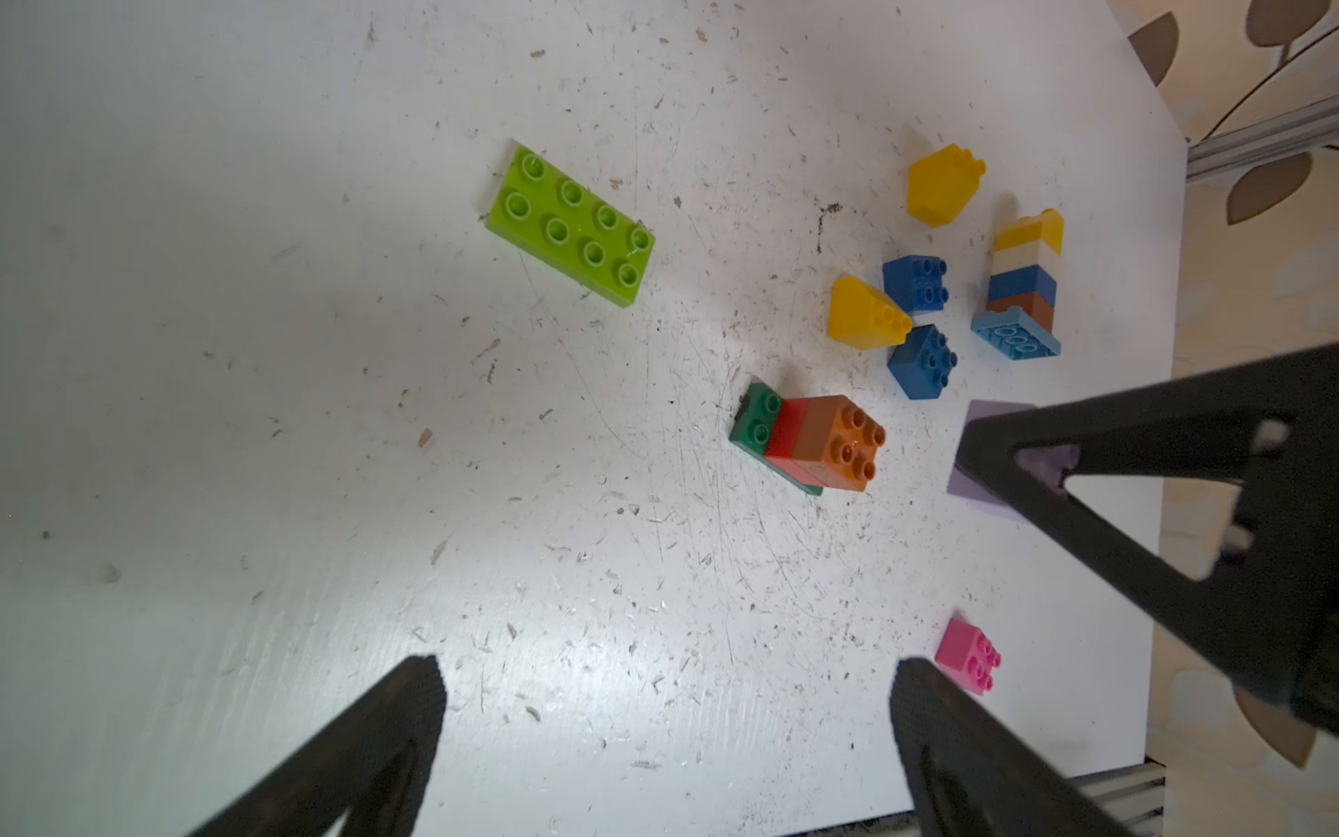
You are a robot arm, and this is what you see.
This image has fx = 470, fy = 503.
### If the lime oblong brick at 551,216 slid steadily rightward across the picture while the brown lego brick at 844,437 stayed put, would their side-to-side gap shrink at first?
yes

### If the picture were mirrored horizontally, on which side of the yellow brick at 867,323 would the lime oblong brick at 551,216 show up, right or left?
right

